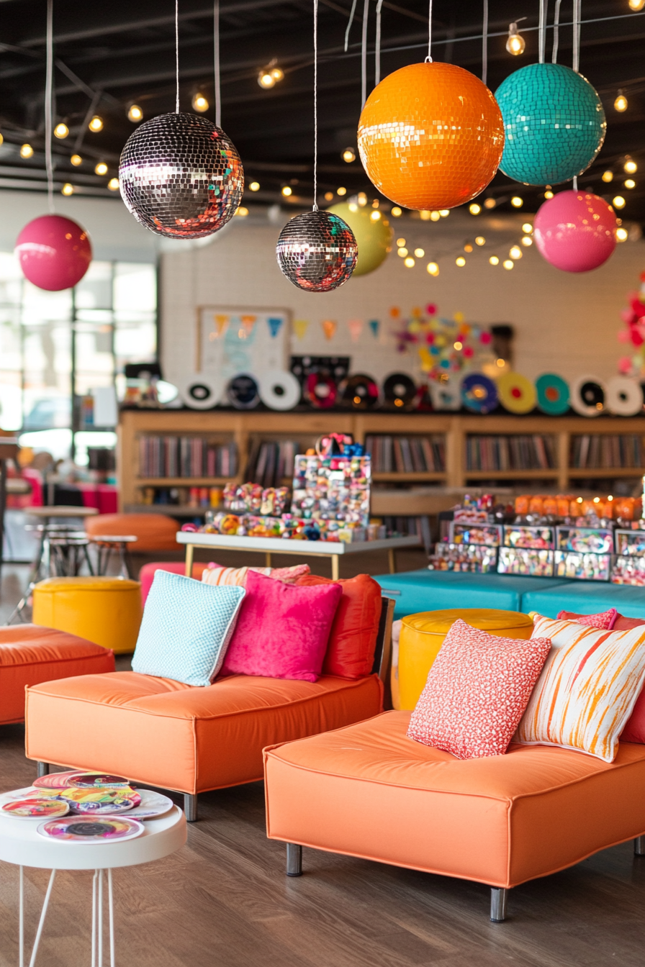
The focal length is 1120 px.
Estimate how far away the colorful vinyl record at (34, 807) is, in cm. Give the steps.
Opposite edges: (0, 808), (69, 808)
Actual size ~ 16.2 cm
Apparent size = 69 - 0 = 69 px
Distance from the camera = focal length * actual size / apparent size = 1120 * 16.2 / 69 = 263.0 cm
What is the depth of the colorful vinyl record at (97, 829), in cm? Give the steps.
Opposite edges: (36, 829), (144, 829)
Actual size ~ 24.1 cm
Apparent size = 144 - 36 = 108 px
Distance from the camera = focal length * actual size / apparent size = 1120 * 24.1 / 108 = 249.9 cm
